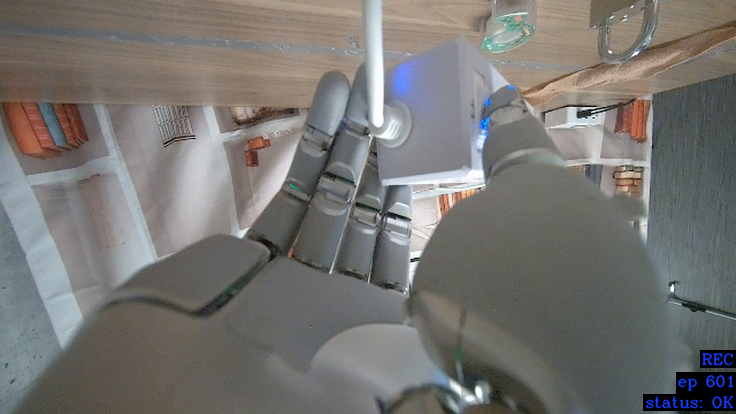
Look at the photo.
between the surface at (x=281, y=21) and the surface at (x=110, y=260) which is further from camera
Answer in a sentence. The surface at (x=110, y=260) is the farther one.
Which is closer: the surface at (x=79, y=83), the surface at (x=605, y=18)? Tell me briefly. Looks like the surface at (x=605, y=18).
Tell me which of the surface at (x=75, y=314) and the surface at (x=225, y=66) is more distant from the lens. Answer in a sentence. The surface at (x=75, y=314) is the farther one.
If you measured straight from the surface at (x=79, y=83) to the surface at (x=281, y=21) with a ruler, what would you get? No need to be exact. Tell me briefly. Roughly 0.36 meters in a straight line.
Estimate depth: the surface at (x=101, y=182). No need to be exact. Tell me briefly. About 0.50 meters.
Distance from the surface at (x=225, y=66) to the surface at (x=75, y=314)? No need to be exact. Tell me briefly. Somewhere around 0.57 meters.
